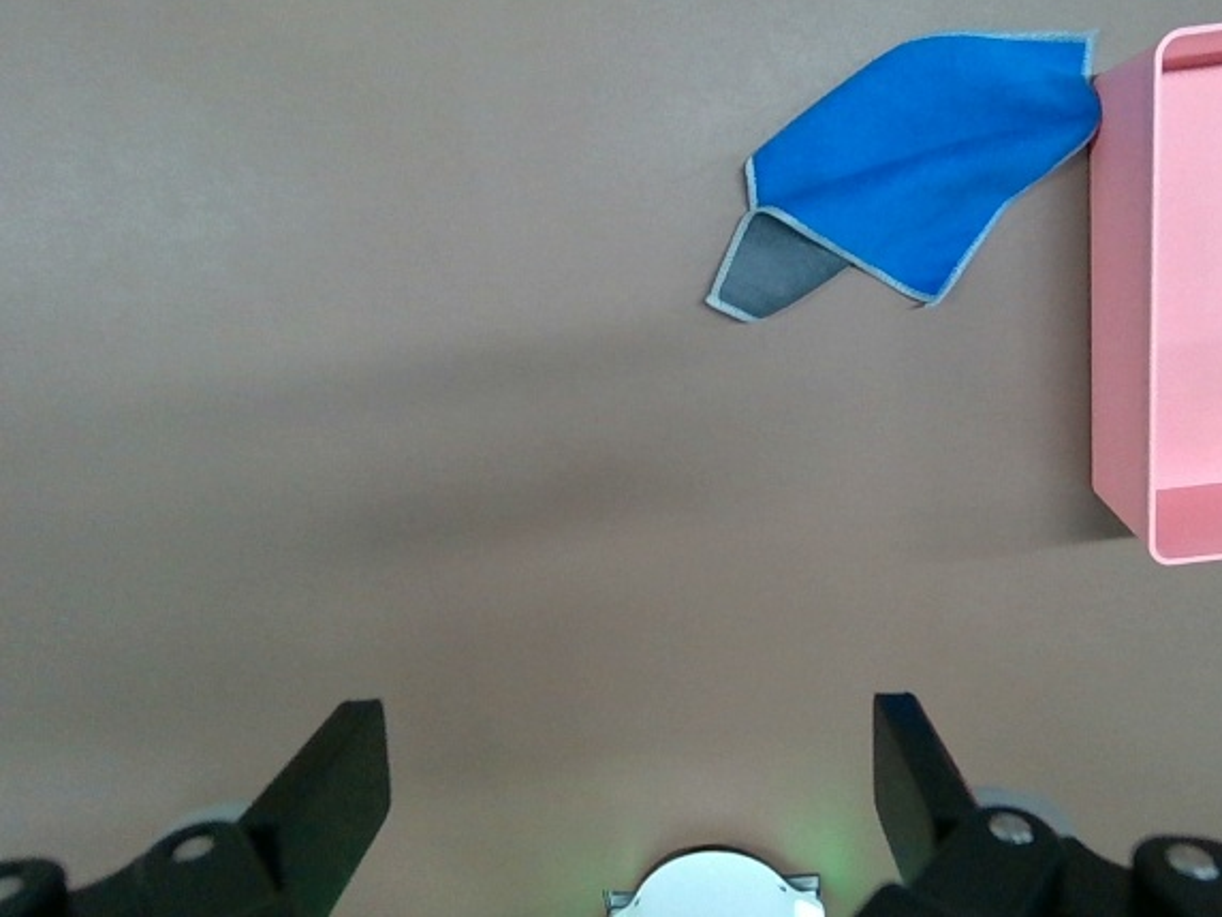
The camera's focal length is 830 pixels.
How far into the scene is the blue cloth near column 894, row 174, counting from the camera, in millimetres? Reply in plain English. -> The blue cloth near column 894, row 174 lies at roughly 556 millimetres from the camera.
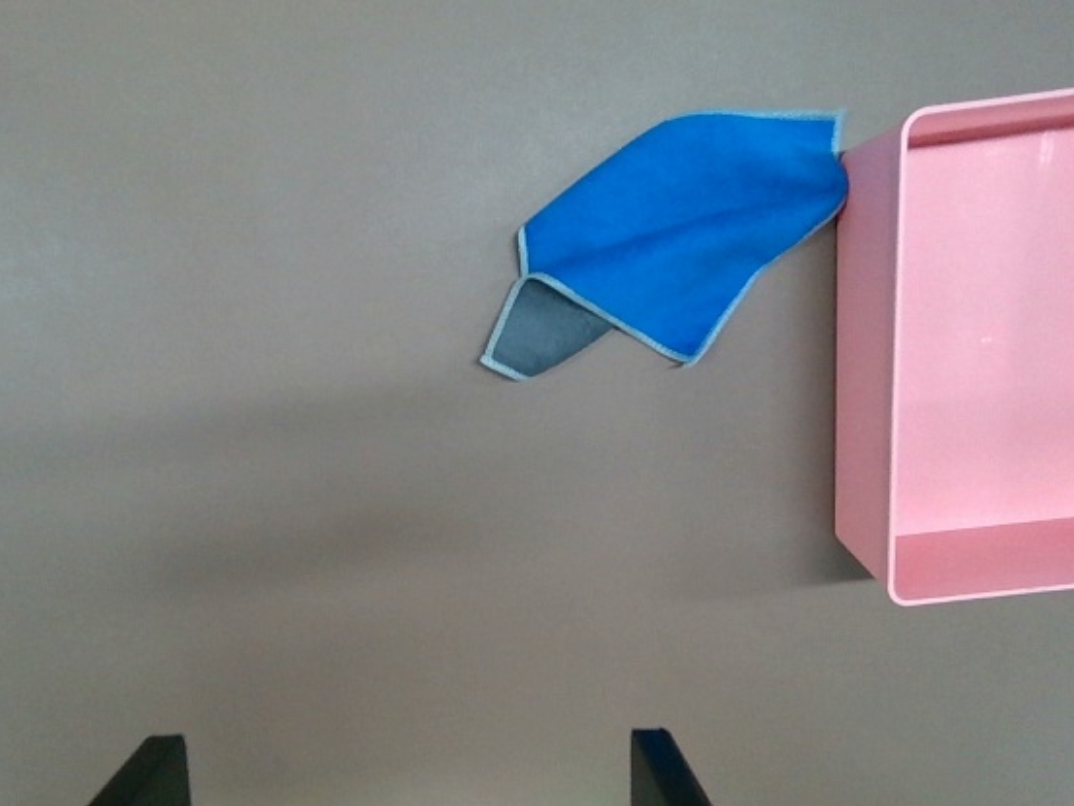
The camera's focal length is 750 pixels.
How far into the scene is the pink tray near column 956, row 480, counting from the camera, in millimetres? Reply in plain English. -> The pink tray near column 956, row 480 lies at roughly 596 millimetres from the camera.
